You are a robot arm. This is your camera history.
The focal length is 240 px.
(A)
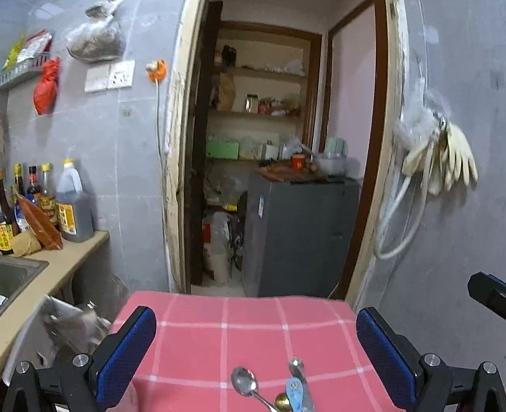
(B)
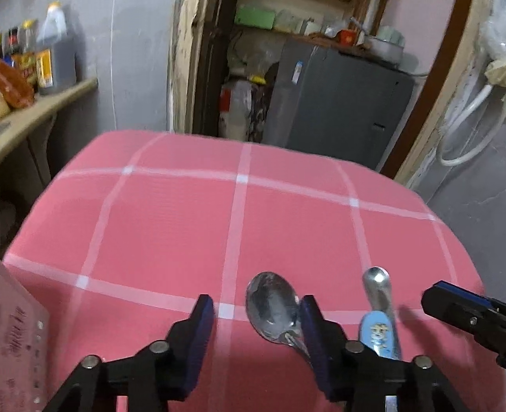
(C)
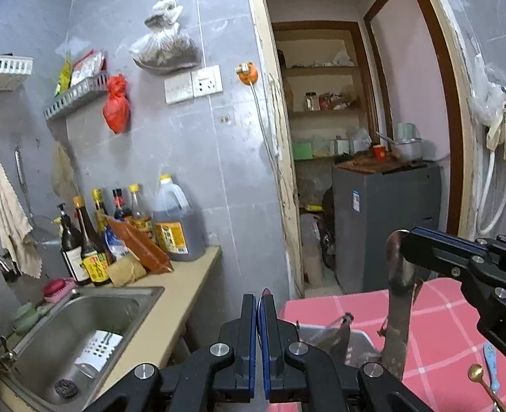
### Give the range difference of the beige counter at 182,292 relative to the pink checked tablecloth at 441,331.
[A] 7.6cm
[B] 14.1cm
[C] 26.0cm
[C]

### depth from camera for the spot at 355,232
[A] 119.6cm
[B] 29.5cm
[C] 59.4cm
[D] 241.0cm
[A]

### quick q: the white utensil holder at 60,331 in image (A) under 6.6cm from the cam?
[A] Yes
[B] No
[B]

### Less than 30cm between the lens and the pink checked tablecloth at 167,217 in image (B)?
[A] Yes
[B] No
[A]

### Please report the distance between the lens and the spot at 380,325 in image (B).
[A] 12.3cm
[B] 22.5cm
[A]

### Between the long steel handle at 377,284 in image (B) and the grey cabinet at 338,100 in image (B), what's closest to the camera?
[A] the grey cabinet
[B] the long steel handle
[B]

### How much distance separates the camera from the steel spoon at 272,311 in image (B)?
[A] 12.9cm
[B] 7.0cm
[A]

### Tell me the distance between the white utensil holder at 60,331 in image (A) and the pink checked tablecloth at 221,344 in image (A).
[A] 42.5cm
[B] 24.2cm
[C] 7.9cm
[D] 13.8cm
[B]

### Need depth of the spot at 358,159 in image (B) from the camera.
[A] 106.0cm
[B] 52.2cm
[A]

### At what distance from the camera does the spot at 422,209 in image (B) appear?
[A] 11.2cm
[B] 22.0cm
[B]

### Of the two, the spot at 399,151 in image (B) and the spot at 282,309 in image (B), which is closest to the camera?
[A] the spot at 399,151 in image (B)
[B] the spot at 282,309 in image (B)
[B]

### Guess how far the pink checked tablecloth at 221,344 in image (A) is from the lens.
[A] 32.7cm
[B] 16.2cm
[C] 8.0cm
[A]

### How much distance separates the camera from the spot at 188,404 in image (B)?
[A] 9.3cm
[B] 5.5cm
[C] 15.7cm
[A]

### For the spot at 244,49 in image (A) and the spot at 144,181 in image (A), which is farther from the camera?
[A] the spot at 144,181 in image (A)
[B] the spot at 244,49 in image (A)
[B]

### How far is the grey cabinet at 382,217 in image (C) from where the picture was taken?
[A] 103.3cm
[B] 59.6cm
[A]

